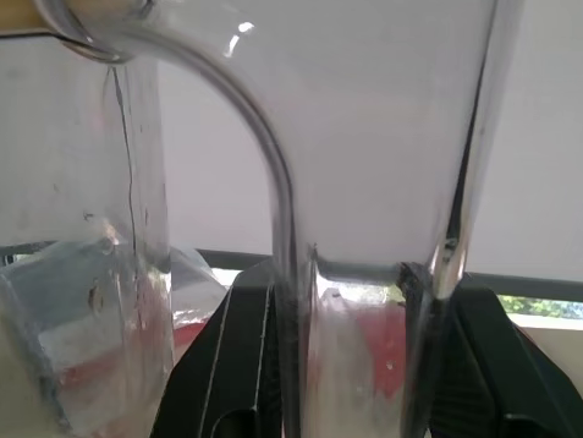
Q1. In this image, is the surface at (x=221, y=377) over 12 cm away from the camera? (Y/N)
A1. N

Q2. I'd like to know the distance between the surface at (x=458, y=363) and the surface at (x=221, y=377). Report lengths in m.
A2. About 0.034 m

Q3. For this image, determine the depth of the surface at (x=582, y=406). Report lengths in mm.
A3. About 62 mm

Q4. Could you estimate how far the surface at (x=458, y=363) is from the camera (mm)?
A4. About 70 mm

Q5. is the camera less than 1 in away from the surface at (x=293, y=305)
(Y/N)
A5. N

